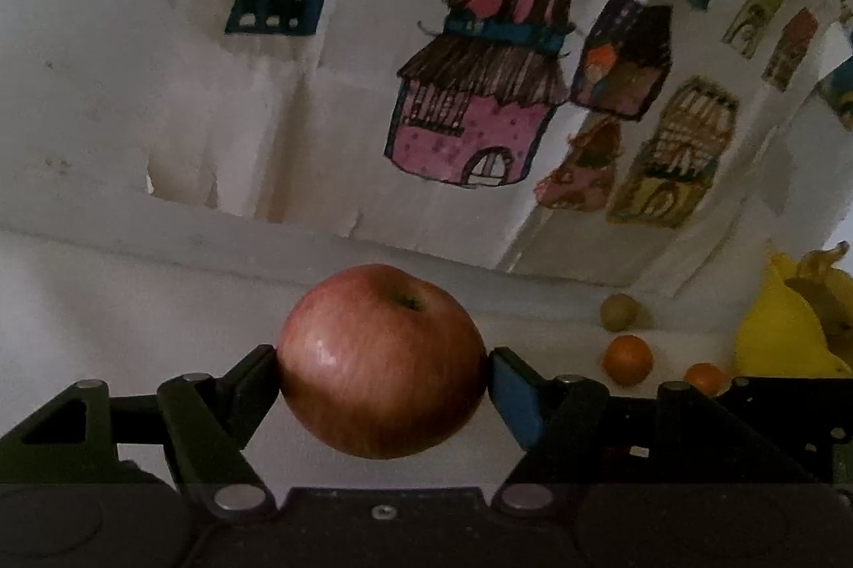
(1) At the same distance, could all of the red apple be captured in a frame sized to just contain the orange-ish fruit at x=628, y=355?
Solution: no
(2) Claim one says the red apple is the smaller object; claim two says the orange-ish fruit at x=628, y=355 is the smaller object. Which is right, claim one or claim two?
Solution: claim two
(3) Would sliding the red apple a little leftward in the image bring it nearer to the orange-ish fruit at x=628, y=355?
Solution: no
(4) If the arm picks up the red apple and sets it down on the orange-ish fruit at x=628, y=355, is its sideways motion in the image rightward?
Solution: yes
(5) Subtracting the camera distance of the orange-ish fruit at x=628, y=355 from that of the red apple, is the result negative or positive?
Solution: negative
